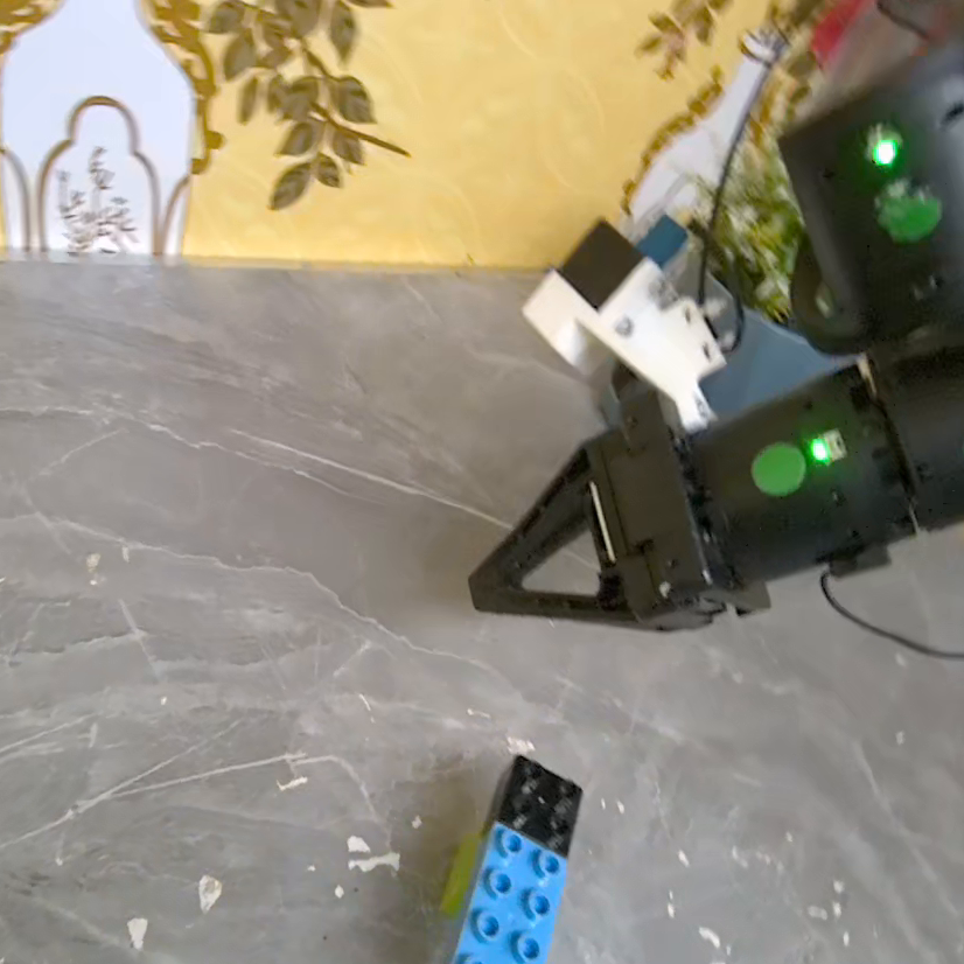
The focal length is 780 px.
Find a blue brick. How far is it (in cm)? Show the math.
Position in the image: (507, 930)
Edge pixels: (460, 921), (550, 947)
Size in the image = √((550 − 460)² + (947 − 921)²) = 94 px
True size ≈ 3.3 cm
Depth = focal length × true size / size in the image = 780 × 3.3 / 94 = 27.4 cm
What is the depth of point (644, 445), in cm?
22.0
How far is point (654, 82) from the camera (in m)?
0.68
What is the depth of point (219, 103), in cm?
54.4
